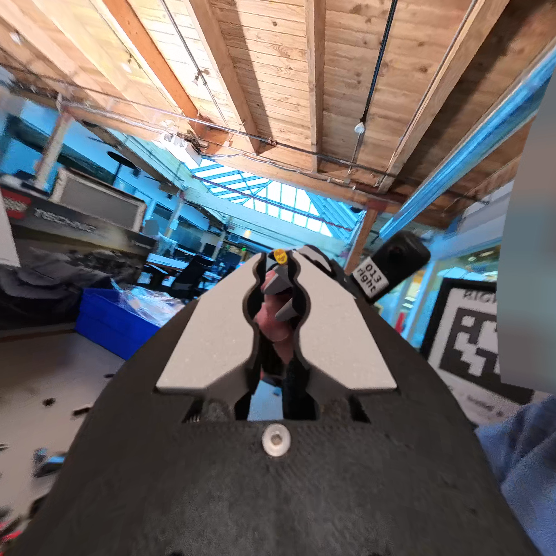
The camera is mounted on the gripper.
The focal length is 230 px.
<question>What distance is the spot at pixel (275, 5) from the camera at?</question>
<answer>about 2.22 meters</answer>
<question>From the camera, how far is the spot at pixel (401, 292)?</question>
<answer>about 4.75 meters</answer>
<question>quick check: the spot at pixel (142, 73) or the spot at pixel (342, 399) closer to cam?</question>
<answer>the spot at pixel (342, 399)</answer>
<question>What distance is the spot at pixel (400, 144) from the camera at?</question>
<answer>about 3.18 meters</answer>
